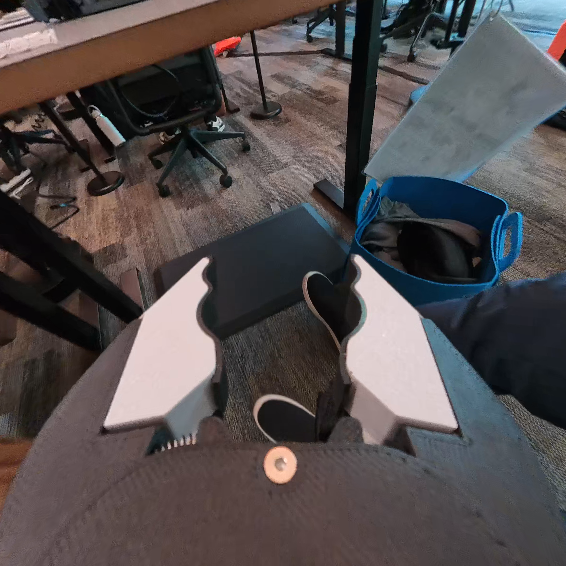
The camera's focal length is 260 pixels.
Prompt: If you measured from the camera, would pixel 266,308 or pixel 302,497 be closer?
Response: Pixel 302,497.

Prompt: Now find how far pixel 213,123 is from pixel 418,521.
Response: 215.5 centimetres.

Prompt: Range to pixel 213,123?
Response: 179.9 centimetres.

Prompt: In terms of distance to the camera, which is greater: pixel 464,387 or pixel 244,73?
Response: Pixel 244,73.

